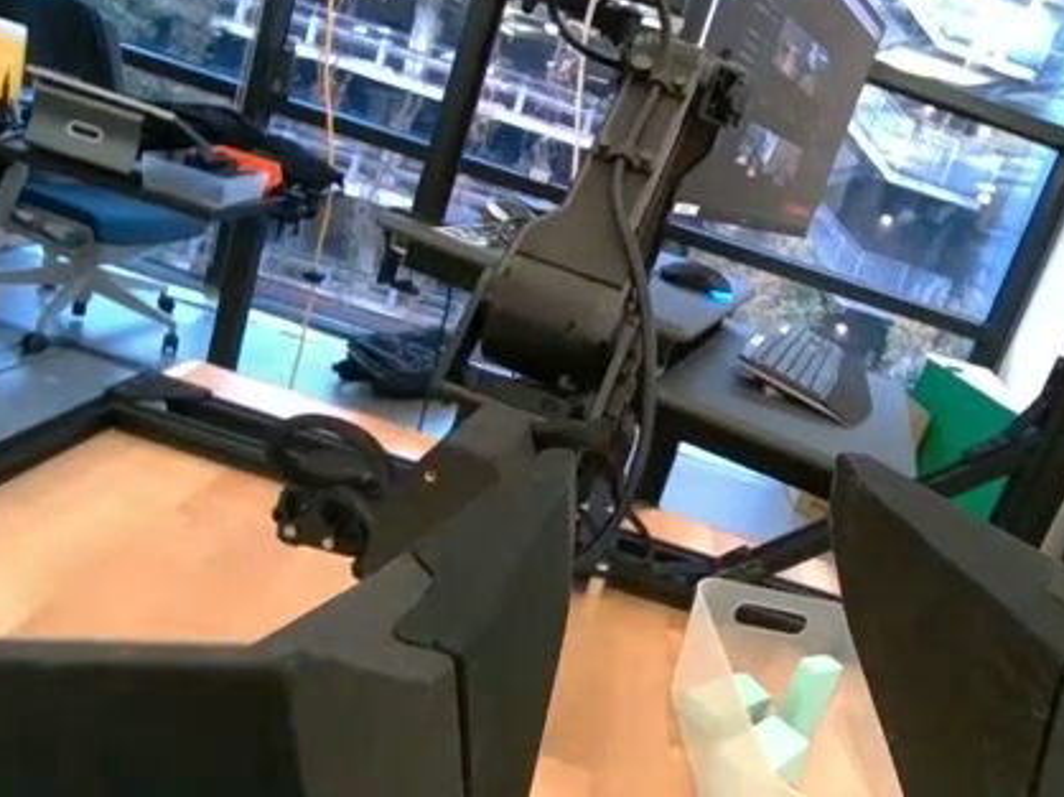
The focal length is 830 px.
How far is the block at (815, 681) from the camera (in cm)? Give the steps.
Actual span ≈ 5.0 cm
Endpoints: (793, 726), (827, 658)
Span in the image = √((827 − 793)² + (726 − 658)²) = 76 px
Distance = focal length × actual span / span in the image = 830 × 5.0 / 76 = 54.6 cm
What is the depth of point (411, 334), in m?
3.271
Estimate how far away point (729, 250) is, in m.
3.394
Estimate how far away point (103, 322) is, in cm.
290.3
